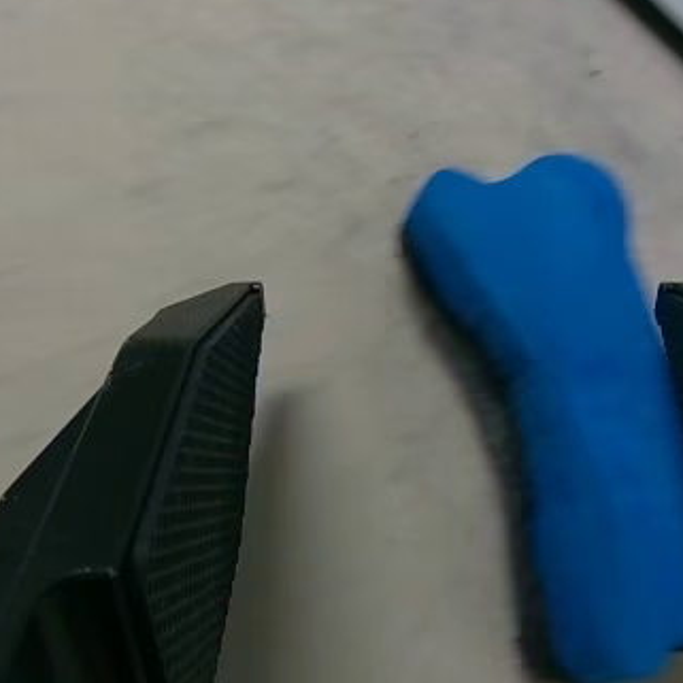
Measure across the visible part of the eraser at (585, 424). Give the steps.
Actual size ~ 6.9 cm
Edges: (500, 182), (668, 657)
Size in the image = sqrt((668 - 500)**2 + (657 - 182)**2) = 504 px
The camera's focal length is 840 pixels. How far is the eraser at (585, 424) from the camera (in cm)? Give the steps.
Depth = focal length * actual size / size in the image = 840 * 6.9 / 504 = 11.5 cm
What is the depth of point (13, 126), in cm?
12.9
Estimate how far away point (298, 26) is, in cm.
16.5
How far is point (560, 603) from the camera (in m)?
0.101
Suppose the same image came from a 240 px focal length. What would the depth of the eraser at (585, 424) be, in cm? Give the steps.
Depth = focal length * actual size / size in the image = 240 * 6.9 / 504 = 3.3 cm
